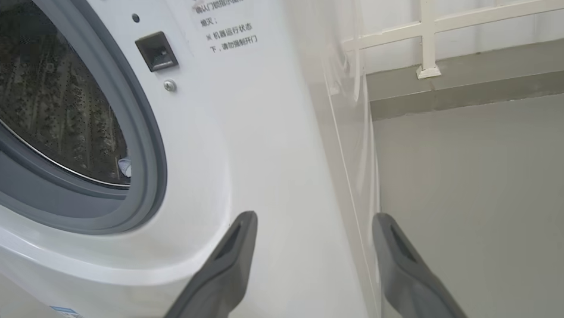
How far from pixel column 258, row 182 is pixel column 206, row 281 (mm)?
about 122 mm
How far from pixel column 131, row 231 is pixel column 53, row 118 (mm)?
about 288 mm
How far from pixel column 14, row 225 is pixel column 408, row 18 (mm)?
about 834 mm
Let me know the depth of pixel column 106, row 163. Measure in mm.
about 507 mm
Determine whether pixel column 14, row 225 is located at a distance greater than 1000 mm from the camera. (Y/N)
N
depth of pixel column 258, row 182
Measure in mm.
about 198 mm
